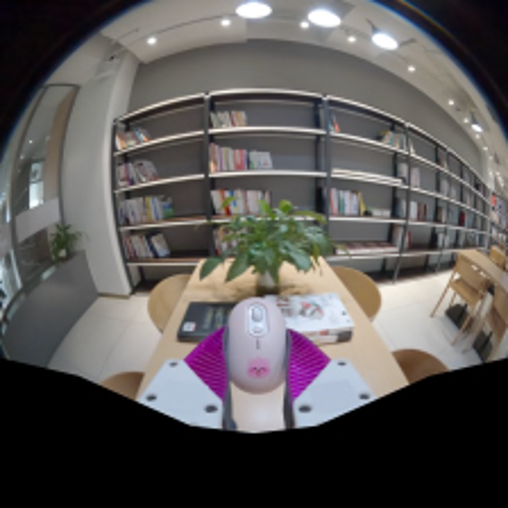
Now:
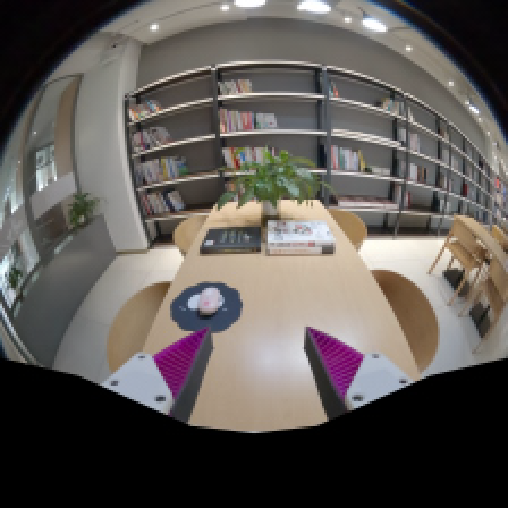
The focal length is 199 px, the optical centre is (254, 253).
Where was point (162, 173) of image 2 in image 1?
[146, 214]
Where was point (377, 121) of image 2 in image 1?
[377, 157]
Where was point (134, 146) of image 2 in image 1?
[119, 180]
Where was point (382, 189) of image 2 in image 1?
[381, 232]
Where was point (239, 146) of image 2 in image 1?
[229, 188]
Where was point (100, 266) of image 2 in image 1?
[81, 306]
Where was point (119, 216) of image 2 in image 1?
[100, 256]
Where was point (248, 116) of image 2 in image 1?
[241, 154]
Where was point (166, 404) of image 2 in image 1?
on the gripper
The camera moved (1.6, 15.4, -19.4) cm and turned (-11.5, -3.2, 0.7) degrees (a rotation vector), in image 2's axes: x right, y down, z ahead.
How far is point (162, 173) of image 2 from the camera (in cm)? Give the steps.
In image 1: (146, 214)
Lens distortion: too large to triangulate
Depth: about 199.9 cm
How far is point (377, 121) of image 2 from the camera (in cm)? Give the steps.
In image 1: (377, 157)
Lens distortion: too large to triangulate
Depth: about 167.5 cm
